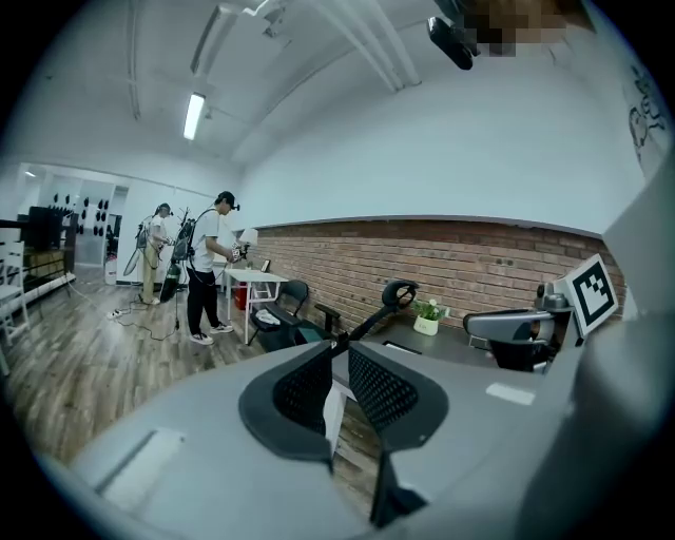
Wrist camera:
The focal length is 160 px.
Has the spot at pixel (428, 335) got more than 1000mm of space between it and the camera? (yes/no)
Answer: no
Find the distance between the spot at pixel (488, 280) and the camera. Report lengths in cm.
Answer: It's 74.6cm away.
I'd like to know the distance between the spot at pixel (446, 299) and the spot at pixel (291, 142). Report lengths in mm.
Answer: About 2606mm, straight-line.
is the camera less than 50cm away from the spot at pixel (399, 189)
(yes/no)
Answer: no
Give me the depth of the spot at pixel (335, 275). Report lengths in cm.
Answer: Estimated at 143.7cm.
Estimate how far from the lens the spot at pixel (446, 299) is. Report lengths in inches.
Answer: I'd say 35.1in.
